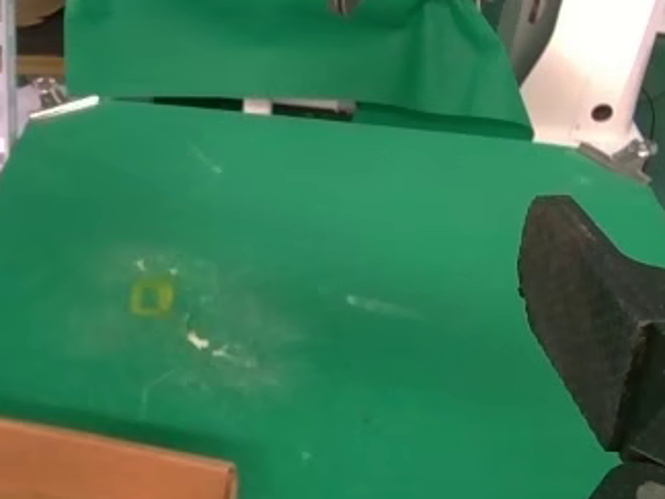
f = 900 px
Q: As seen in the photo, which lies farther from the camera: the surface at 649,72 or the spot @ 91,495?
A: Between the surface at 649,72 and the spot @ 91,495, the object deeper in the scene is the surface at 649,72.
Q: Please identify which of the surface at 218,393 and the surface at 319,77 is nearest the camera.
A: Of the surface at 218,393 and the surface at 319,77, the lower depth value goes to the surface at 218,393.
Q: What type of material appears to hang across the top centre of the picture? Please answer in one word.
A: Fabric
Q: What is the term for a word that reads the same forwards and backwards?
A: A palindrome
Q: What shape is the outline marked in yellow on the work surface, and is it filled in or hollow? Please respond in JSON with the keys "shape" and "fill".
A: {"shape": "square", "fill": "hollow"}
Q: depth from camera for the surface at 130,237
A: Measured from the camera, the surface at 130,237 is 71.4 centimeters away.
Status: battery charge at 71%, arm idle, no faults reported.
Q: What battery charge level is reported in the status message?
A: 71%
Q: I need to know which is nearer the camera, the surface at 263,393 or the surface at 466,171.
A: Comparing the surface at 263,393 and the surface at 466,171, the smaller distance from the camera belongs to the surface at 263,393.
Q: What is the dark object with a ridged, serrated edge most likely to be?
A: A gripper finger
